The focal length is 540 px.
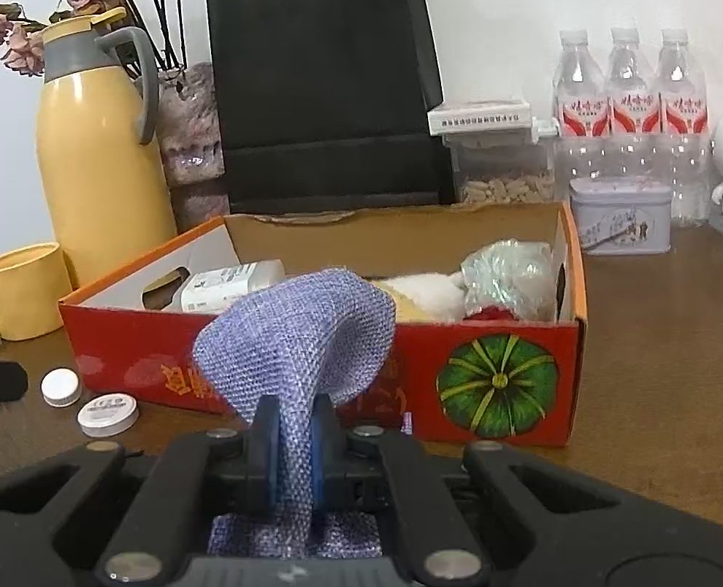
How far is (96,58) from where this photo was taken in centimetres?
47.6

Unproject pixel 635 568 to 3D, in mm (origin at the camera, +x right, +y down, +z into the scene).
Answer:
(33, 32, 53)

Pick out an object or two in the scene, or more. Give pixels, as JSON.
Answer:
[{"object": "purple woven cloth", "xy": [298, 342]}]

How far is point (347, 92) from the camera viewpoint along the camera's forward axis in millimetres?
543

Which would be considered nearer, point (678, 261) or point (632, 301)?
point (632, 301)

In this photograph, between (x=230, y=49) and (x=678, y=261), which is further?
(x=230, y=49)

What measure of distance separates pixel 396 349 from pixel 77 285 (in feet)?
1.365

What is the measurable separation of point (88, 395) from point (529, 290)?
308mm

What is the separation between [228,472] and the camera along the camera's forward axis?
0.271ft

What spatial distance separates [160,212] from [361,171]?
21.9 centimetres

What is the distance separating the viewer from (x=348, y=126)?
55.7cm

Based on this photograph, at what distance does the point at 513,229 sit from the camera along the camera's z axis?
438 mm

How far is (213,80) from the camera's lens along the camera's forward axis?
601 millimetres

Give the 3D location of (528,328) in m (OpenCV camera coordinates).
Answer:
(0.073, 0.015, 0.231)

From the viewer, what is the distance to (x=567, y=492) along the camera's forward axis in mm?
75

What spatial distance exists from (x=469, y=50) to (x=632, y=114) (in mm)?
203

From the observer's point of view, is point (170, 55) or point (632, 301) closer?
point (632, 301)

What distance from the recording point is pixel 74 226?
19.78 inches
